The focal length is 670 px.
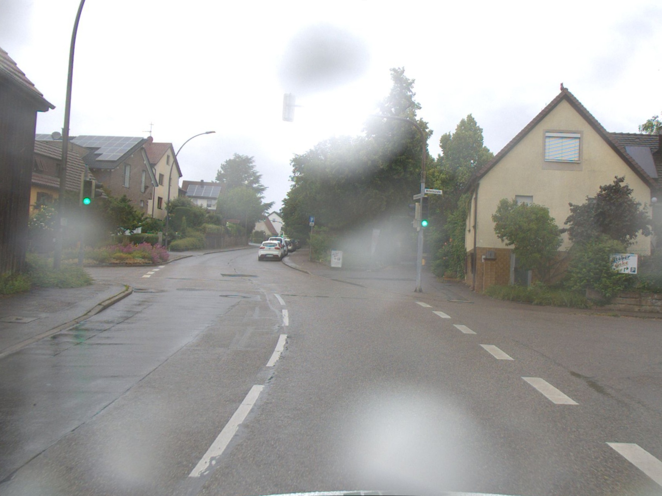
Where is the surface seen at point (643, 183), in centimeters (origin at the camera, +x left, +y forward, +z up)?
(-1241, 2598, 243)

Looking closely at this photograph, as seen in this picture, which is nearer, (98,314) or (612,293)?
(98,314)

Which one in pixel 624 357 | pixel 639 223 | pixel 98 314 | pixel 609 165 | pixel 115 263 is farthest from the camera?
pixel 115 263

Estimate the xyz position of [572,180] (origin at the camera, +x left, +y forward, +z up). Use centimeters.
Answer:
(-963, 2626, 257)

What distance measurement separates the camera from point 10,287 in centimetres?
1504

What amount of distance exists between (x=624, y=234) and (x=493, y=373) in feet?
51.2

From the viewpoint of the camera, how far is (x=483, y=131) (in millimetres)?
61215

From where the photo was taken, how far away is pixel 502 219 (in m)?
24.3

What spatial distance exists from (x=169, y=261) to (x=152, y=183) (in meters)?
35.1

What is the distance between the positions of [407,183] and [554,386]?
126 ft

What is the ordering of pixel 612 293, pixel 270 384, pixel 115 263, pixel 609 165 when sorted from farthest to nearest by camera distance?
pixel 115 263, pixel 609 165, pixel 612 293, pixel 270 384

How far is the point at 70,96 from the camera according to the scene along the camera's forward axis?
722 inches

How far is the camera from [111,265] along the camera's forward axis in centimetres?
3383

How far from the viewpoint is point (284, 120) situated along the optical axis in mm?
24411

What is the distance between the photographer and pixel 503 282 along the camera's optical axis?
26.3 m

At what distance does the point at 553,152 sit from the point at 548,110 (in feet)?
5.30

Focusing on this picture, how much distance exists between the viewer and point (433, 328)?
43.6 feet

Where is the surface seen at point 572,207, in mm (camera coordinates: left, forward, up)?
(-8556, 23371, 1364)

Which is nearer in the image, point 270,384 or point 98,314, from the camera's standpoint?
point 270,384

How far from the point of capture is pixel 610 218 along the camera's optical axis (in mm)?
22318

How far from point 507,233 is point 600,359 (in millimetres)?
14306

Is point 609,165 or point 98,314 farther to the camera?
point 609,165

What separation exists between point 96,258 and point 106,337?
24.2 m
